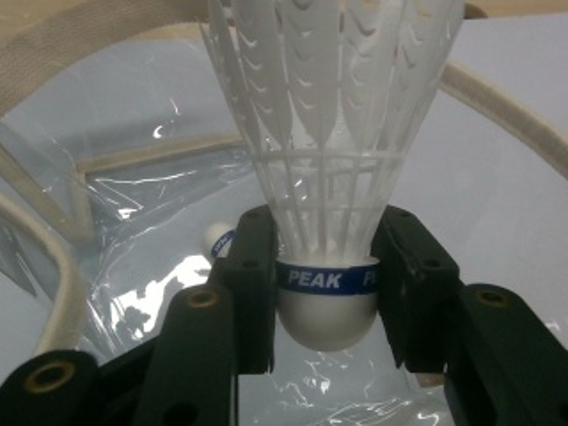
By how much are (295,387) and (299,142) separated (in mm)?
241

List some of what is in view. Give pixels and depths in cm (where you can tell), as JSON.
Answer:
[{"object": "white shuttlecock", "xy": [329, 134], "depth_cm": 7.6}, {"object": "cream straps", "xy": [66, 288]}]

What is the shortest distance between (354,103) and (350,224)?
2.6 cm

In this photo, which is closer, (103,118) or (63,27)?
(63,27)

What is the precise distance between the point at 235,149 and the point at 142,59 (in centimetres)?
11.4

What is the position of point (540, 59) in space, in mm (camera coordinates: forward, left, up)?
(451, -305, 183)

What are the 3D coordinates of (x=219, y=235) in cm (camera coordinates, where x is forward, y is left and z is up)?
(29.2, 4.9, -1.7)

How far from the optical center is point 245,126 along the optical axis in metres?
0.082

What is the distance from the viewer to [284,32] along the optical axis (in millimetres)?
69

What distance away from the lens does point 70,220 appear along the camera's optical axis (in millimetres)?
237

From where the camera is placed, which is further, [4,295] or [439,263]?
[4,295]

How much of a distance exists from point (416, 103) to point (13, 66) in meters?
0.209

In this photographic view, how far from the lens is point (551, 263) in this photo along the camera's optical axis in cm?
35.9

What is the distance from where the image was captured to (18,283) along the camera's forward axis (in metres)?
0.259

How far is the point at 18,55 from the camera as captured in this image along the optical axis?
19.8cm

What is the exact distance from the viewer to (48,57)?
0.209 meters

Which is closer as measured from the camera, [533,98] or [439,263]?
[439,263]

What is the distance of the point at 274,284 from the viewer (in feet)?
0.277
